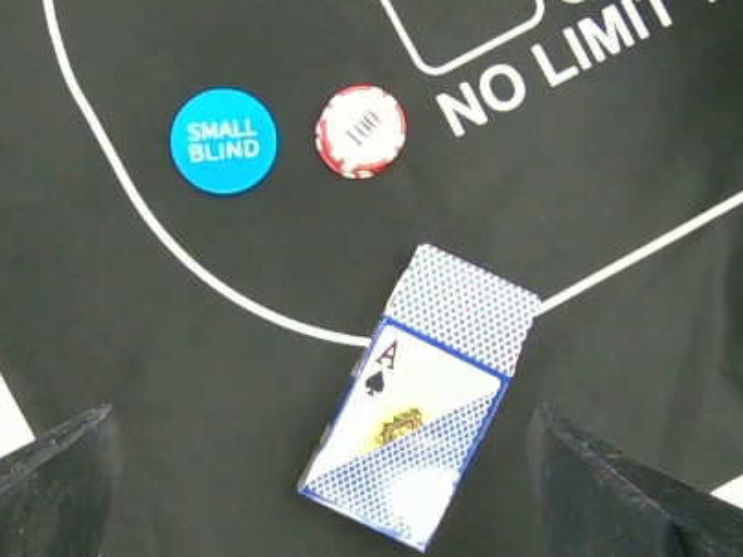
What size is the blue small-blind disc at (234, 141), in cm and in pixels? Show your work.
Actual size ≈ 5.0 cm
Edges: (171, 141), (276, 141)
Size in pixels = 276 - 171 = 105 px
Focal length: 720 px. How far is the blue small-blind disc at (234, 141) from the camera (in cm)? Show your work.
Distance from the camera = focal length × actual size / size in pixels = 720 × 5.0 / 105 = 34.3 cm
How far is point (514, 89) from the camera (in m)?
0.35
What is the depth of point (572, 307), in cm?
35.6
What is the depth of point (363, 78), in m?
0.35
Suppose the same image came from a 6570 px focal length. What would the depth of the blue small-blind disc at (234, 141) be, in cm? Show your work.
Distance from the camera = focal length × actual size / size in pixels = 6570 × 5.0 / 105 = 312.9 cm
